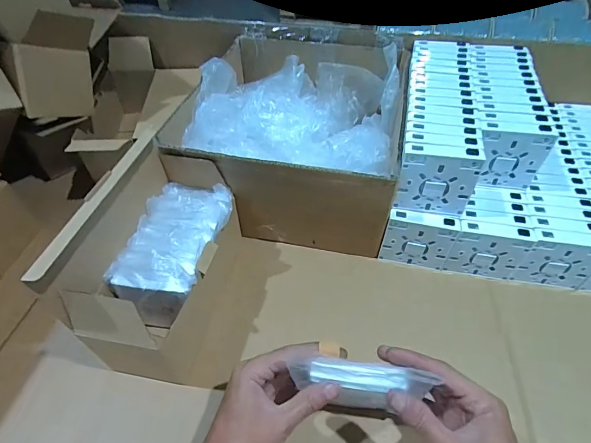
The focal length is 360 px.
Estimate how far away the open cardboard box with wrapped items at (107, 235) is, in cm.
40.8
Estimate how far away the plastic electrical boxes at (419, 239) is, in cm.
47.7
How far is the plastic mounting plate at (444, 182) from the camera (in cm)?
43.0
